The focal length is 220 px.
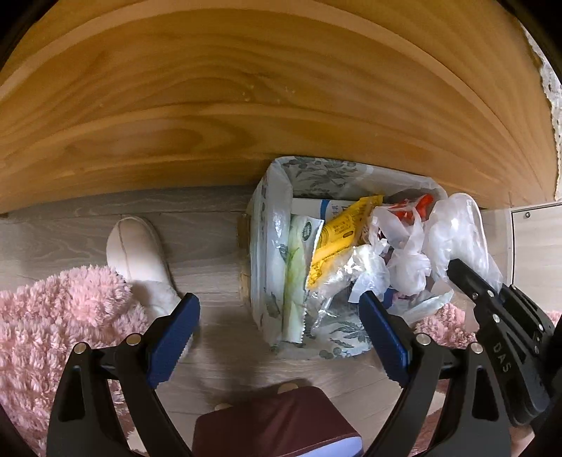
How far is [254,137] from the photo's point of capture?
159 millimetres

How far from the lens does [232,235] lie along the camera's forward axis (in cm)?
36.6

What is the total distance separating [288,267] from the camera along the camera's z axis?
182mm

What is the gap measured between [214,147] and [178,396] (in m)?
0.466

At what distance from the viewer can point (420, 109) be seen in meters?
0.104

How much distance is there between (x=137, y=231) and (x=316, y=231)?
0.277 meters

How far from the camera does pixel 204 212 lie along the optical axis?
357 millimetres

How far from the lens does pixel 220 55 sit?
7.1cm

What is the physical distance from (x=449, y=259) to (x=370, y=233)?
113 millimetres

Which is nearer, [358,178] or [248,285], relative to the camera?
[358,178]

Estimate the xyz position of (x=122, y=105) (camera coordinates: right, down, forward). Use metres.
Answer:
(-0.095, -0.080, 0.087)

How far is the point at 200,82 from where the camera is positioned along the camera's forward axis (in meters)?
0.088

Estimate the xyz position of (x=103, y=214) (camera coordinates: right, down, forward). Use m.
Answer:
(-0.329, -0.040, 0.308)

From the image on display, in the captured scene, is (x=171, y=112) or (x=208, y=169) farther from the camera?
(x=208, y=169)

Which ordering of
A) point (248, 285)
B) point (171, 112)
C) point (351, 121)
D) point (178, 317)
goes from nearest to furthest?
point (178, 317) → point (171, 112) → point (351, 121) → point (248, 285)

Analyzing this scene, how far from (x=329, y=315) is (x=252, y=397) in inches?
11.44

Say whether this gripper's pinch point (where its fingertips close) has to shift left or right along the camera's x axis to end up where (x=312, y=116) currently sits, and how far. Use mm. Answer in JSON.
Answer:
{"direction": "right", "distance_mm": 24}

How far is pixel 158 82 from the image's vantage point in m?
0.080

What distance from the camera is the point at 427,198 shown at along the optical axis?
0.861 feet

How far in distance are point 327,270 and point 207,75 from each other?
20.5 centimetres

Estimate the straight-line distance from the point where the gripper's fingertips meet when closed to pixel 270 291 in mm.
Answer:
59

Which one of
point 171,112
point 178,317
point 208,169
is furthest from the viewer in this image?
point 208,169

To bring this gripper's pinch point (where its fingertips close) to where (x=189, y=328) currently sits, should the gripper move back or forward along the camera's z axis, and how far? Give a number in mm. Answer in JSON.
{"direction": "back", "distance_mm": 38}

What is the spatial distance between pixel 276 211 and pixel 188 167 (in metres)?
0.111

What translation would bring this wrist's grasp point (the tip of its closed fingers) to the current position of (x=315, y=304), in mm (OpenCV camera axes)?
(42, 40, 99)

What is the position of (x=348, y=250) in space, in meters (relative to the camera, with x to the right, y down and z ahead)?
(0.080, 0.016, 0.237)

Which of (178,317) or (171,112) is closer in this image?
(178,317)
